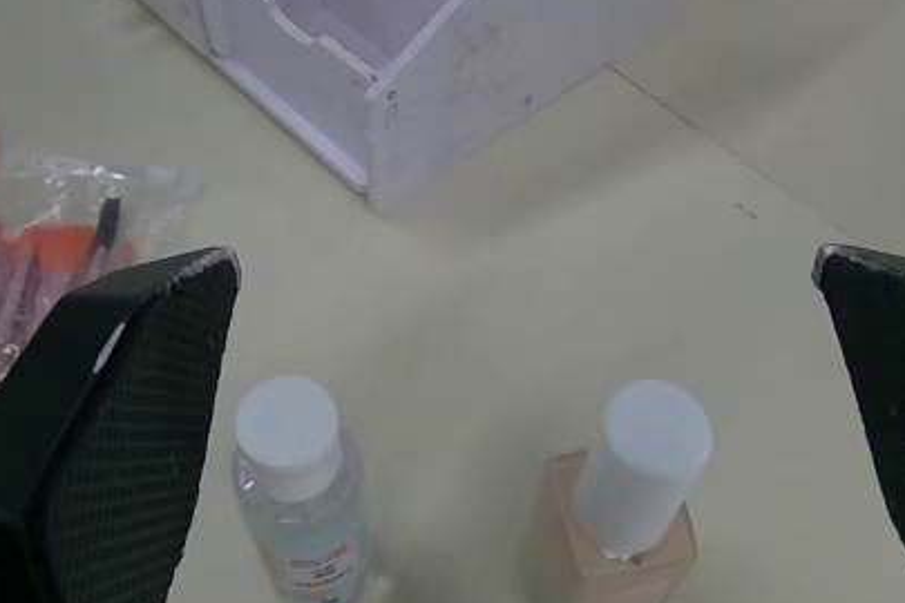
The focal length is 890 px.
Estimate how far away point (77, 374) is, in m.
0.067
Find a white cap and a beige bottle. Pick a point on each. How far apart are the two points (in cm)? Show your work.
White cap: at (649, 456), depth ≈ 17.9 cm
Beige bottle: at (611, 552), depth ≈ 20.8 cm
Offset across the image ≈ 3.2 cm
Depth offset = 20.8 - 17.9 = 2.9 cm
Straight-line distance = √(offset across the image² + depth offset²) = √(3.2² + 2.9²) = 4.3 cm
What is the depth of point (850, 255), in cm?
9.8
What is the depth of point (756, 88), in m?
0.415
